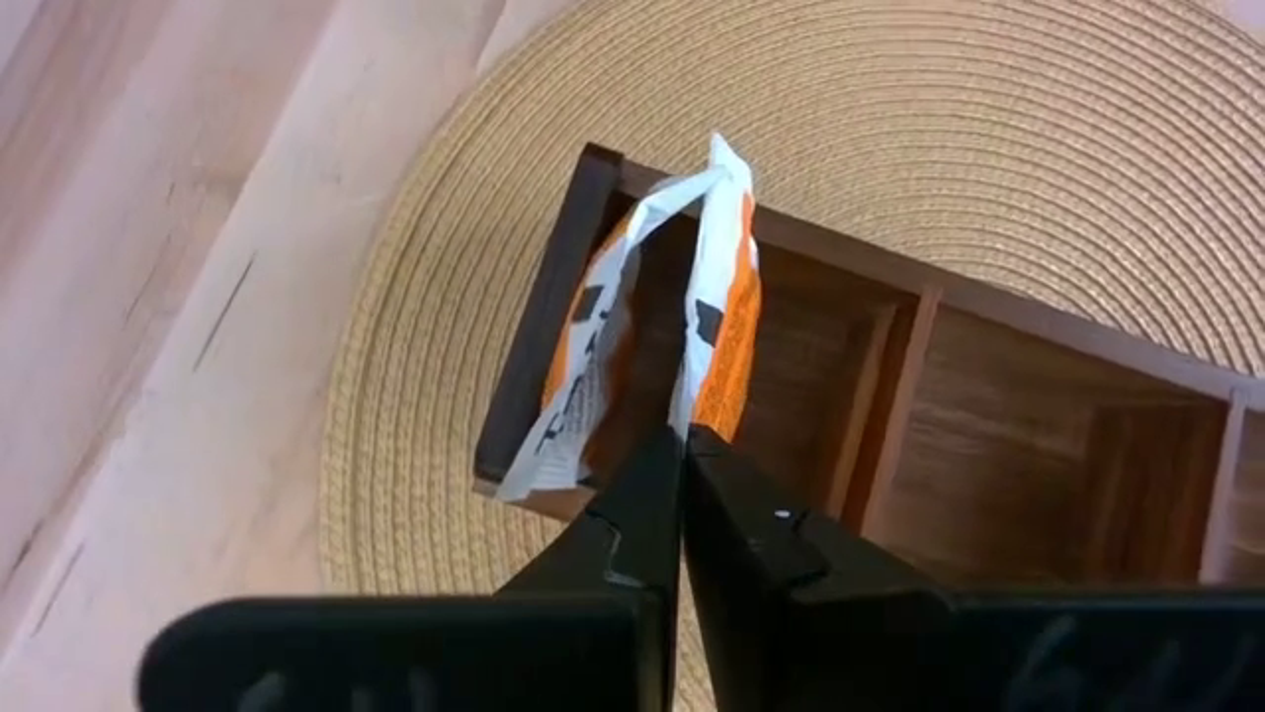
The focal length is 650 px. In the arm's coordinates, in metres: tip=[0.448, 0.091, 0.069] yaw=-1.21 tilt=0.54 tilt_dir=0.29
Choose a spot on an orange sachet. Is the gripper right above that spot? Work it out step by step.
Orange sachet: at (722, 315)
Spot straight below the gripper: (656, 465)
Offset right in the image ~ 0.006 m
Offset up in the image ~ 0.027 m
Image right, in the arm's axes = (cos(yaw), sin(yaw)) = (cos(-1.21), sin(-1.21)) = (0.353, -0.936)
Image up, in the arm's axes = (-sin(yaw), cos(yaw)) = (0.936, 0.353)
Move = offset right * image right + offset up * image up = 0.006 * (0.353, -0.936) + 0.027 * (0.936, 0.353) = (0.027, 0.004) m
Goal = tip + move = (0.448, 0.091) + (0.027, 0.004) = (0.475, 0.095) m
Distance to move = sqrt(0.027**2 + 0.004**2) = 0.027 m
Lined up (within 0.02 m)? 0.027 >= 0.02, so no
